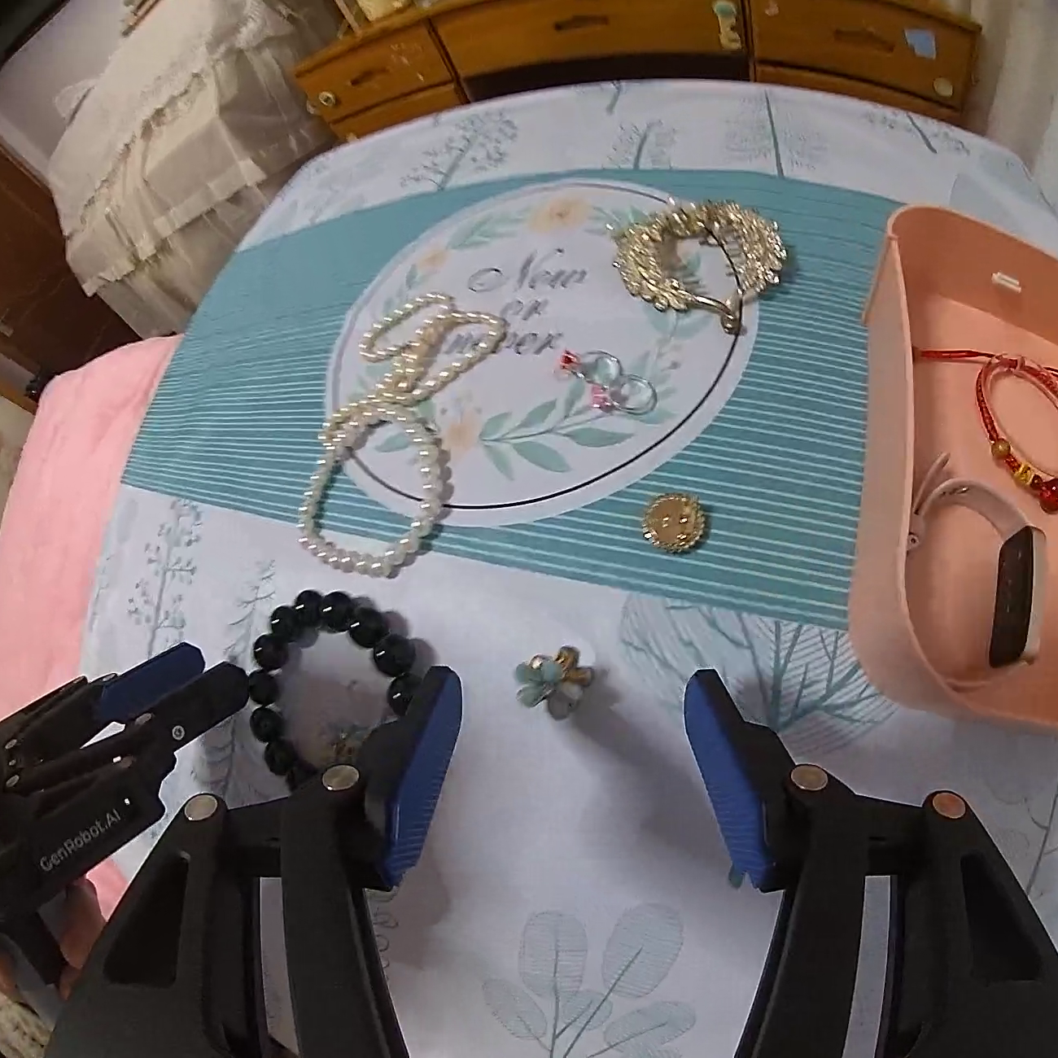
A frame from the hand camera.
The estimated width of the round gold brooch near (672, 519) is 20 mm.
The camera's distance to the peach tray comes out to 139 mm.
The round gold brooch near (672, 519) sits 154 mm from the camera.
